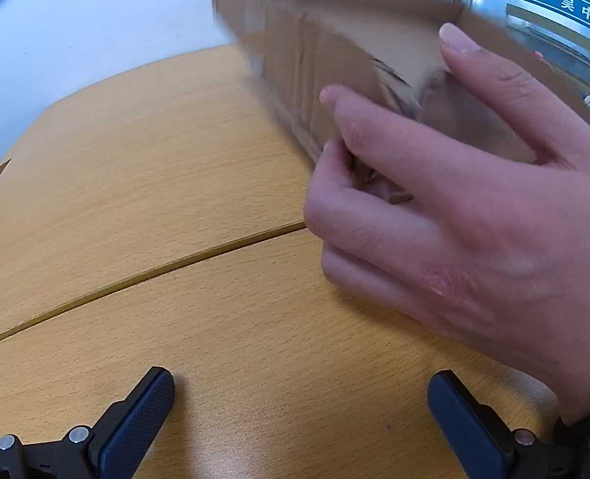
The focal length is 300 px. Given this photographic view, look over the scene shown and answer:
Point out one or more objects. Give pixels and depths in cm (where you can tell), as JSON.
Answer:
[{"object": "brown cardboard box", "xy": [347, 56]}, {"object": "wooden table", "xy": [126, 198], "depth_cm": 18.7}]

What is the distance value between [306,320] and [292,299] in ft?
0.039

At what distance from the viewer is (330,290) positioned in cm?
13.4

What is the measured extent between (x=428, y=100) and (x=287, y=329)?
4.35 inches

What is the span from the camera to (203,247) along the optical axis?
0.152m

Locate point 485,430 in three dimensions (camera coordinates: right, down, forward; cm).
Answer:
(5.2, 4.9, 5.7)

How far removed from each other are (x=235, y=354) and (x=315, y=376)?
0.033 meters

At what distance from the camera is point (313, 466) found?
8.1 cm

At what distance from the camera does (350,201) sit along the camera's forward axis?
0.306 feet

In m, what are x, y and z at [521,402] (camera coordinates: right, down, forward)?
(0.101, 0.068, 0.090)

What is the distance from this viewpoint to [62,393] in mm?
94

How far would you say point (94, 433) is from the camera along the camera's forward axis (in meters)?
0.058

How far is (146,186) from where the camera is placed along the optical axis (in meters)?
0.195

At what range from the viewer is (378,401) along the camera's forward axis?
3.84 inches

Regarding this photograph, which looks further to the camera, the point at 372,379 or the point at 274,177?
the point at 274,177

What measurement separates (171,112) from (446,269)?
0.327 metres

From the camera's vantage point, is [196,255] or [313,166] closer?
[196,255]

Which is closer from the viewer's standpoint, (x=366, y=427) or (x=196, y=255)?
(x=366, y=427)
